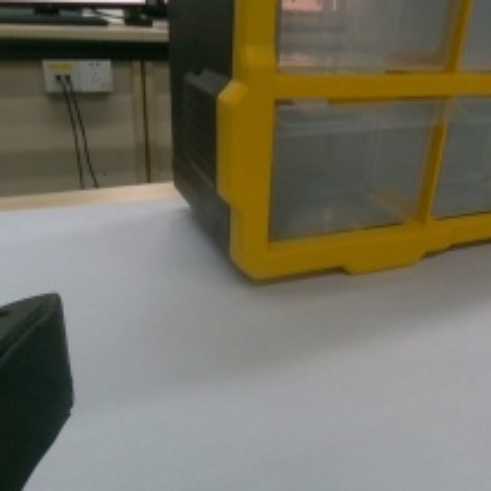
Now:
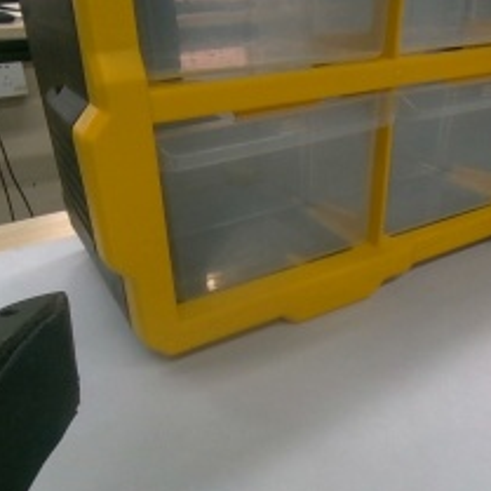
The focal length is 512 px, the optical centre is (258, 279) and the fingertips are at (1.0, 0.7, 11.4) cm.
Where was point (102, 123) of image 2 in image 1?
[242, 93]
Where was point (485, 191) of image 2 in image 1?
out of view
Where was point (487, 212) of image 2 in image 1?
out of view
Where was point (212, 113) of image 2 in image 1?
[314, 98]
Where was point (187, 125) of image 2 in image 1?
[296, 104]
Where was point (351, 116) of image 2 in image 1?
[416, 113]
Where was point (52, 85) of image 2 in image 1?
[190, 69]
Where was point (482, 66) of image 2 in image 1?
out of view
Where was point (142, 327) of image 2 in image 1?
[239, 253]
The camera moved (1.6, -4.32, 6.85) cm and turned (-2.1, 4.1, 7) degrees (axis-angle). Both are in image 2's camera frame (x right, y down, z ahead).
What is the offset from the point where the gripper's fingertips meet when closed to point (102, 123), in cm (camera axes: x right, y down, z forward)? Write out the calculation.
Same point in image 1: (242, 93)
Lens distortion: small
Corrected for the turn = (242, 93) rotated by (2.1, -4.1, -7) degrees = (181, 76)
Disparity in x = 181 - 102 = 79 px
Pixels from centre = 181 - 258 = -77 px
Depth = (focal length * move right - pixels from centre * move ahead) / disparity = (512 * 1.6 - (-77) * 6.85) / 79 = (819.2 - (-527.45)) / 79 = 1346.65 / 79 = 17.0 cm
Right of the camera = (x - centre x) * depth / focal length = (102 - 258) * 17.0 / 512 = -5.2 cm
Down from the camera = (y - centre y) * depth / focal length = (123 - 279) * 17.0 / 512 = -5.2 cm
Offset = (right, down, depth) - fingertips = (-5.2, -5.2, 17.0) - (1.0, 0.7, 11.4) = (-6.2, -5.9, 5.6) cm
Between the fingers? no
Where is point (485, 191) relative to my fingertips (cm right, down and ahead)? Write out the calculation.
Same point in image 1: out of view, so can't triangulate
Depth by eye ~ 31.7 cm
Right of the camera = (x - centre x) * depth / focal length = (485 - 258) * 31.7 / 512 = 14.1 cm
Down from the camera = (y - centre y) * depth / focal length = (191 - 279) * 31.7 / 512 = -5.4 cm
Offset = (right, down, depth) - fingertips = (14.1, -5.4, 31.7) - (1.0, 0.7, 11.4) = (13.1, -6.1, 20.3) cm
Between the fingers? no
